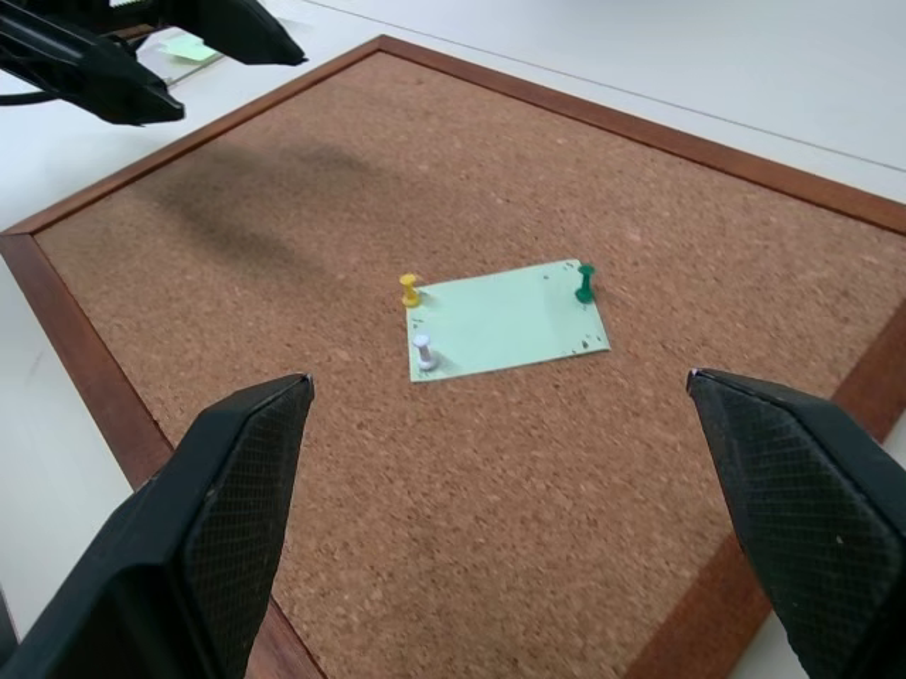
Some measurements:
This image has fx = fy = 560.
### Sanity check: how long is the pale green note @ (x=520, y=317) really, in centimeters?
Best guess, 7.4 cm.

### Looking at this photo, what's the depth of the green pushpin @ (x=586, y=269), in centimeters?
Roughly 21.7 cm from the viewpoint.

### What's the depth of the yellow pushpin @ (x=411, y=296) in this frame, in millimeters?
It's 231 mm away.

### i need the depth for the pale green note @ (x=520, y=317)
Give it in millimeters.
Looks like 221 mm.

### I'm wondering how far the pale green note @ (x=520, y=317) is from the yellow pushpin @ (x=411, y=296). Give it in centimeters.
It comes to 4.6 cm.

